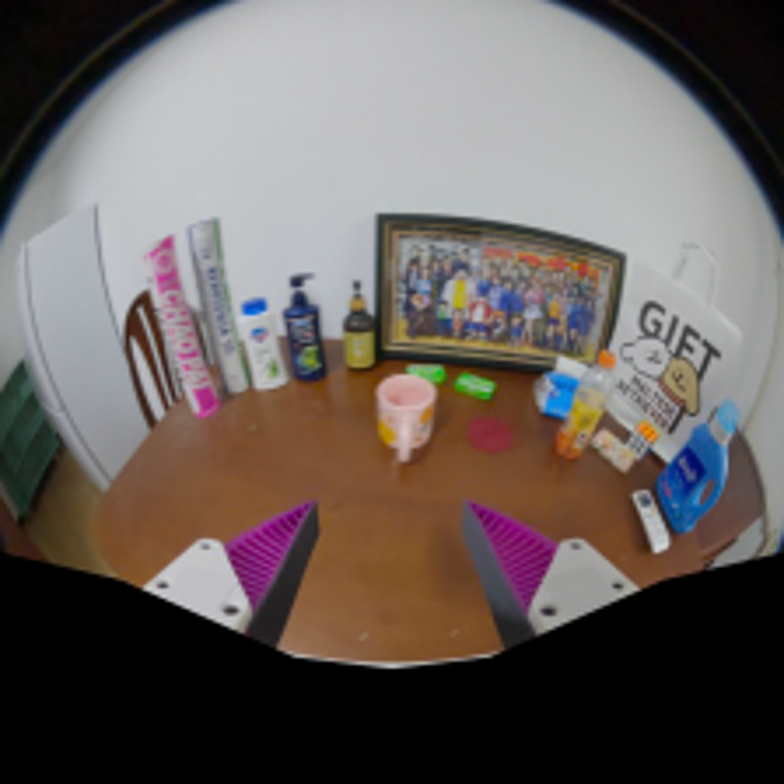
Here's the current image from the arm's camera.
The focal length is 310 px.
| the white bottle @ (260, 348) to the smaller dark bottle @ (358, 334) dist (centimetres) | 21 |
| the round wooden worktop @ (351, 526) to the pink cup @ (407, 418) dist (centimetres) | 19 |
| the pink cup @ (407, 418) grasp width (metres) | 0.09 |
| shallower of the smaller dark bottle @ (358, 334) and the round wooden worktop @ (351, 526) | round wooden worktop |
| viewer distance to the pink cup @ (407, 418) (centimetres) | 47 |
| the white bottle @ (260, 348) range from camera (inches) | 24 |
